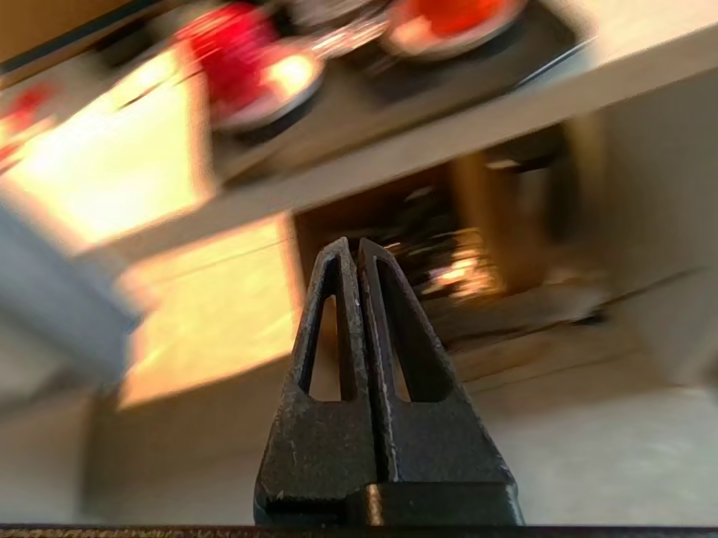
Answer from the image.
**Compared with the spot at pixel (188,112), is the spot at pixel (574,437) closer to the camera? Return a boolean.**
false

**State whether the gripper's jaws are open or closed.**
Closed, or very nearly so

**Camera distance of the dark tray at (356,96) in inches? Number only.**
15.8

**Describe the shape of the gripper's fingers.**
They are long and tapered, narrowing toward the tips, with elongated triangular cutouts.

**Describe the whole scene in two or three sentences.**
A dark gripper points into a blurry, tilted indoor scene. Above it is a pale surface with a dark tray and red and orange items on it, and below that is an open compartment with cluttered contents. Warm, bright light falls on the left side, while the lower right is a plain pale area.

